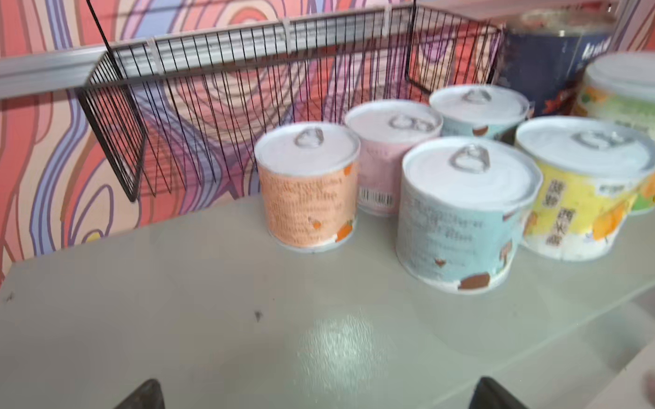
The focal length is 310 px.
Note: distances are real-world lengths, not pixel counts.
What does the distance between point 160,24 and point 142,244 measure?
0.262 m

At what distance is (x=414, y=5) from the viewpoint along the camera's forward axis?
1.369 feet

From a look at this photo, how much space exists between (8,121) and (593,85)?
0.564 m

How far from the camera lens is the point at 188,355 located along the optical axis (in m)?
0.170

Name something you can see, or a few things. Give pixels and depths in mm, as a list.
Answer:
- pink can (392, 159): 229 mm

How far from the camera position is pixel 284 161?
21.0cm

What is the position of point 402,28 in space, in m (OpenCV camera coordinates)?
(0.098, -0.216, 0.429)

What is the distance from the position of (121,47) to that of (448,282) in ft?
1.211

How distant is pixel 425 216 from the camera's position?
18.0 cm

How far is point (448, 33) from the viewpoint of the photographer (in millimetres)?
511

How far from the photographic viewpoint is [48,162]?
0.384 meters

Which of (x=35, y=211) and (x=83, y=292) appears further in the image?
(x=35, y=211)

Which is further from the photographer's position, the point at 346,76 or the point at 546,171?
the point at 346,76

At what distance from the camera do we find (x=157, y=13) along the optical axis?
364mm

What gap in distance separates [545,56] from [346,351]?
0.254 metres

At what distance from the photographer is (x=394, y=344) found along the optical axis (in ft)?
0.558

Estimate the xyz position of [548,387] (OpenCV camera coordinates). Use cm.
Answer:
(16.3, 12.7, 23.2)

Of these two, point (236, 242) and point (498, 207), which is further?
point (236, 242)
